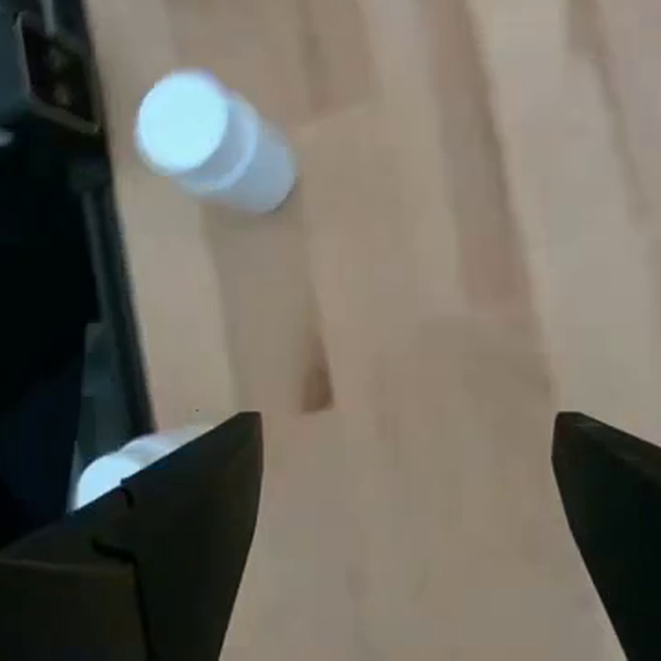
[request] To pick up the round cap located at <184, 116>, how wide is it across? Answer in mm. Format: JSON
[reply] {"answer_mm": 35}
[request] Please work out how wide the white bottle cap located at <208, 144> is. Answer in mm. Format: JSON
[reply] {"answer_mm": 38}
[request] distance from camera to the white bottle cap located at <208, 144>? Answer in mm. Format: JSON
[reply] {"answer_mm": 202}
